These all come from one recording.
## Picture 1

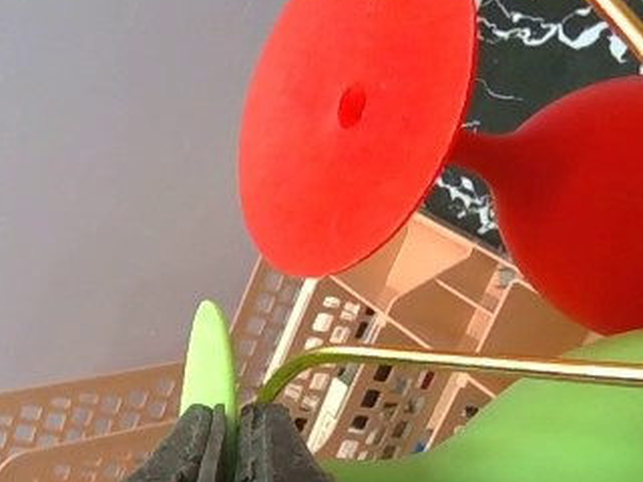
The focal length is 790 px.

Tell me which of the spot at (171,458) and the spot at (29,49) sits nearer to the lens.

The spot at (171,458).

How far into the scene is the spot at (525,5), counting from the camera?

About 60.1 centimeters.

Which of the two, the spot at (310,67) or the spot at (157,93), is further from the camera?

The spot at (157,93).

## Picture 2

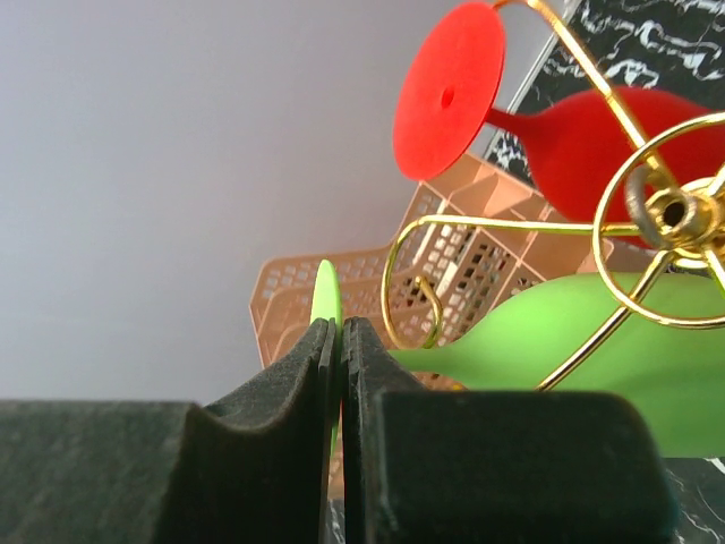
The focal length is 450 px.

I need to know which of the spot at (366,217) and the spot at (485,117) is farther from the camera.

The spot at (366,217).

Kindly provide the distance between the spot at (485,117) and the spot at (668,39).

About 43.8 centimeters.

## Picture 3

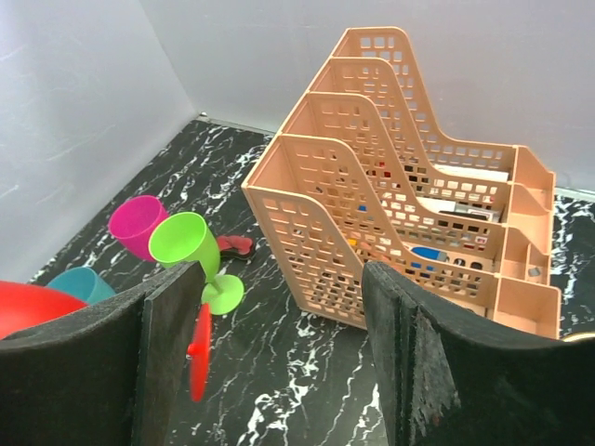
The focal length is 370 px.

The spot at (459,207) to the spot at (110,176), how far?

About 76.3 centimeters.

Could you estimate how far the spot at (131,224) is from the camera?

About 56.2 centimeters.

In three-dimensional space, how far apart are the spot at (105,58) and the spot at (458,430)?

About 91.6 centimeters.

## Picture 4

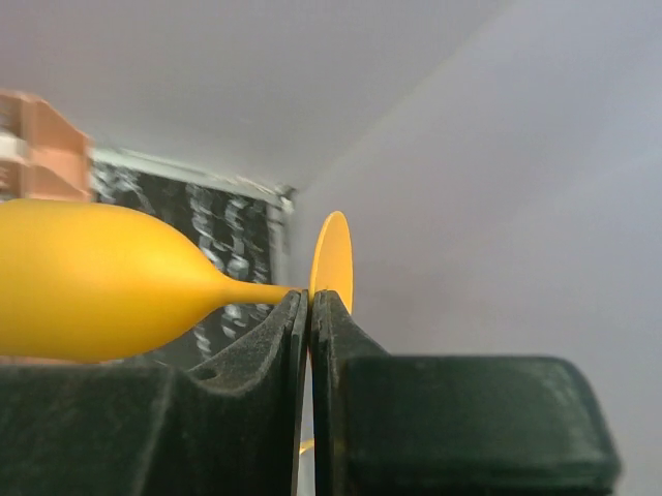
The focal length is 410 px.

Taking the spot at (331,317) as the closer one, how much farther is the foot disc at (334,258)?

About 6.8 centimeters.

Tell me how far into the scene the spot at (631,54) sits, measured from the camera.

About 33.0 centimeters.

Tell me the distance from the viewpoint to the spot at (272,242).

About 65.0 centimeters.

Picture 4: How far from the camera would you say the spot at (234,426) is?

About 4.9 centimeters.

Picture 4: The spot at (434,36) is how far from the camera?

About 47.7 centimeters.

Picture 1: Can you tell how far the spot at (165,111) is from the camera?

About 60.0 centimeters.

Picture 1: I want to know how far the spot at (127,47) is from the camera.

About 56.6 centimeters.

